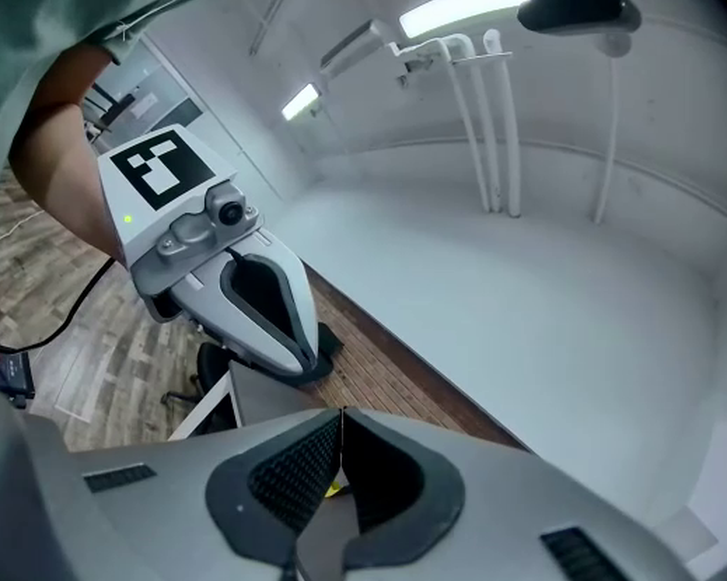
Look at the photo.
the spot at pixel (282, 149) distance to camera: 324.3 centimetres
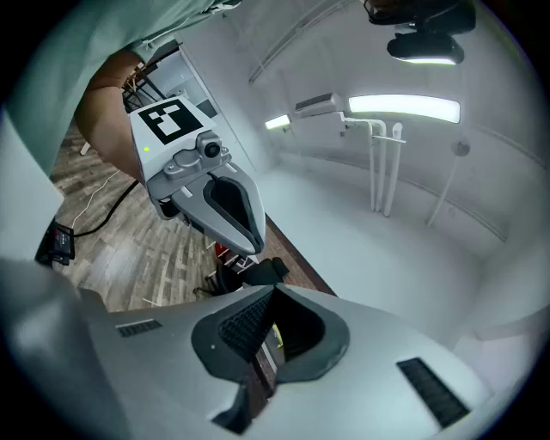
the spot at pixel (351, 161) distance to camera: 189.6 centimetres
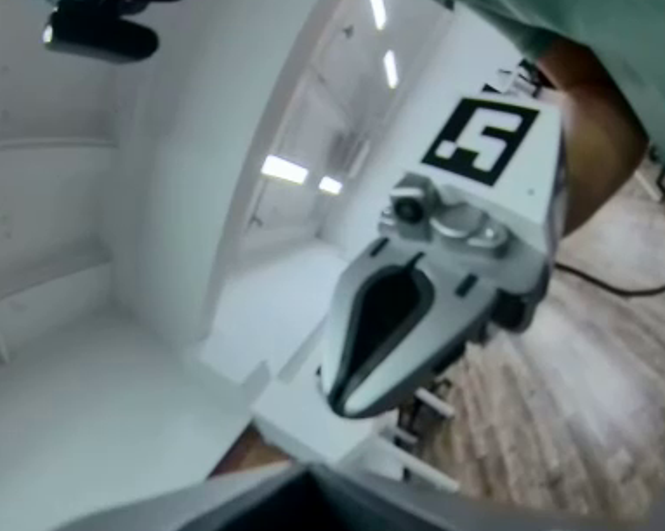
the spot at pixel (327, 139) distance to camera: 487.0 centimetres
